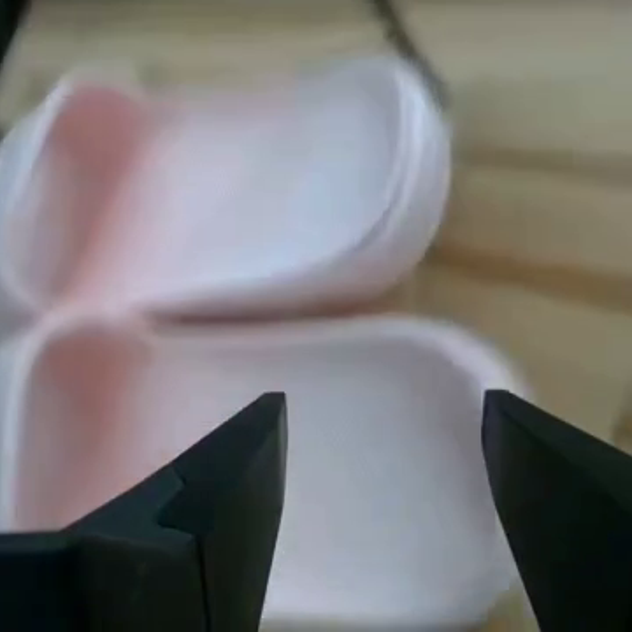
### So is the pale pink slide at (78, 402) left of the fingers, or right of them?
Aligning the TCP with the pale pink slide at (78, 402) requires a shift to the left.

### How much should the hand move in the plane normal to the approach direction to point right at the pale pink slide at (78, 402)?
The sideways and vertical offset from the gripper's axis to the pale pink slide at (78, 402) is 9.8 centimetres left and 3.7 centimetres down.

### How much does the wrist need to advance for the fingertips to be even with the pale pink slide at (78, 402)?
In the pointing direction, the distance still to close between the jaws and the pale pink slide at (78, 402) is 7.0 centimetres.

